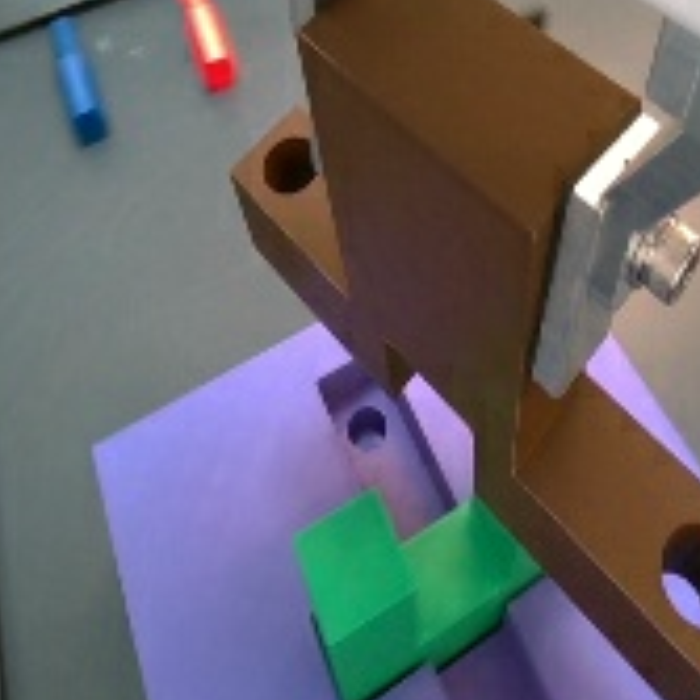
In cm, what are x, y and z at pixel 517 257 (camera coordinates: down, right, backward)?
(-1.3, 3.1, -11.8)

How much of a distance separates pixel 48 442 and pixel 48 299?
79mm

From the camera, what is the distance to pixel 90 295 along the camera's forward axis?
0.414 meters

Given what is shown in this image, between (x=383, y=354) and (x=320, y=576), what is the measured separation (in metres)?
0.056

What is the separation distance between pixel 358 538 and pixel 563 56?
0.420 feet

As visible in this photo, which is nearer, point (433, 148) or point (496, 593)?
point (433, 148)

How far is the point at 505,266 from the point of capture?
0.123 meters

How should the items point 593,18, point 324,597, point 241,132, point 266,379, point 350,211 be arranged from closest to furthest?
point 350,211, point 324,597, point 266,379, point 241,132, point 593,18

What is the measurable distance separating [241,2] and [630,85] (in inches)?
12.20

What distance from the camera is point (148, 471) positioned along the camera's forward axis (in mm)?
291

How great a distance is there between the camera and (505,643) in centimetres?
26.3

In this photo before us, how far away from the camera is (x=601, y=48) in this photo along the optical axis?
48.5 cm

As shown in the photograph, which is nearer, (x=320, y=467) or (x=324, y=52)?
(x=324, y=52)

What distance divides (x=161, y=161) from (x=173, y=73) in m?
0.074

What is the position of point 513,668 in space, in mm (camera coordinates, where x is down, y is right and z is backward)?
(97, 66, -259)

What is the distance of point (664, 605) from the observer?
15.5 cm

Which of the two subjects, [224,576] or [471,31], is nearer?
[471,31]

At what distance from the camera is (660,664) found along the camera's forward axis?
162mm

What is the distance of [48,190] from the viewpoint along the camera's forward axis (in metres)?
0.459

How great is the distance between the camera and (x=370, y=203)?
157 millimetres

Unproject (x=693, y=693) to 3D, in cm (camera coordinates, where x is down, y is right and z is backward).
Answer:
(6.5, 8.6, -15.6)

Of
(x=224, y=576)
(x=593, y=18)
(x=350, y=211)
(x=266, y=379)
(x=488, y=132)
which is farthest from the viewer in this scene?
(x=593, y=18)

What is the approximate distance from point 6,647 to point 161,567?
0.345 feet
